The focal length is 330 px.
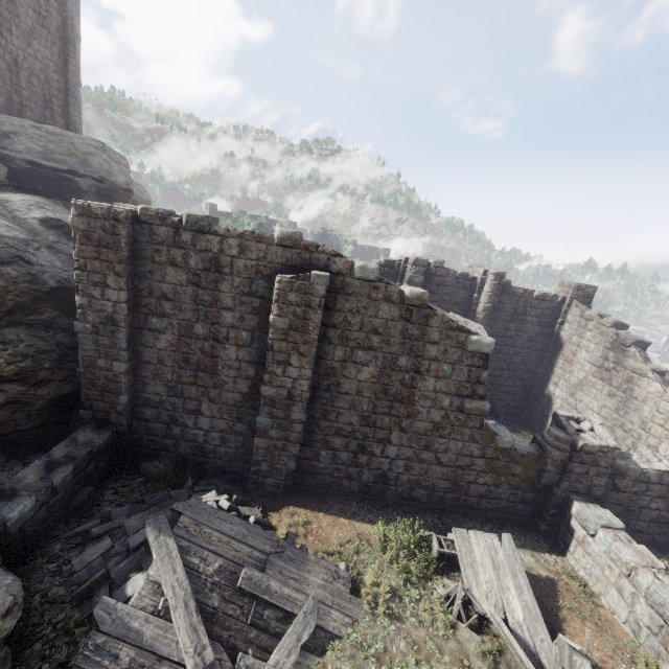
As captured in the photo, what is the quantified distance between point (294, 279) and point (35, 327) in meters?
7.49

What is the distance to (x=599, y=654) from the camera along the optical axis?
721 cm

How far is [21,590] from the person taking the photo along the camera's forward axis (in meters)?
5.57

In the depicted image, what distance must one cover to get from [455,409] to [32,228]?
14843 mm

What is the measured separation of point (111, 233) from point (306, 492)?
8.99 metres

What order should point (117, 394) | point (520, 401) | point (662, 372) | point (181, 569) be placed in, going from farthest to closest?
point (520, 401) > point (662, 372) > point (117, 394) > point (181, 569)

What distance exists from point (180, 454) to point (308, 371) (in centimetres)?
501

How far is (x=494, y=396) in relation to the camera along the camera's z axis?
20.0m

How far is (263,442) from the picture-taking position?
31.7 ft

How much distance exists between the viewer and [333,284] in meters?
8.84

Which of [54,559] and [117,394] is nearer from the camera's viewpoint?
[54,559]

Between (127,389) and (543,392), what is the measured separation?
20.2m

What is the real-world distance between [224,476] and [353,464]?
13.4 ft

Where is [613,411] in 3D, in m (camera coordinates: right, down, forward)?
(12.10, 3.34, 14.52)

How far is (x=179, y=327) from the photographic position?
916 cm

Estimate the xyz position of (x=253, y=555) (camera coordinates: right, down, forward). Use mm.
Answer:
(-1666, 4547, 6879)

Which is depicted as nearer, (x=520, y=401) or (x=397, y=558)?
(x=397, y=558)

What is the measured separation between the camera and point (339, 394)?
382 inches

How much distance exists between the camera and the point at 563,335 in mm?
18281

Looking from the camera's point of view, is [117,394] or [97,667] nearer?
[97,667]

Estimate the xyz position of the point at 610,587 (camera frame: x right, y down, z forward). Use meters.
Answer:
(6.94, 6.36, 8.40)

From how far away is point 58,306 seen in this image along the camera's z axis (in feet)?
31.4

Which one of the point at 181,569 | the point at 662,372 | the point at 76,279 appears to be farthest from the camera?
the point at 662,372
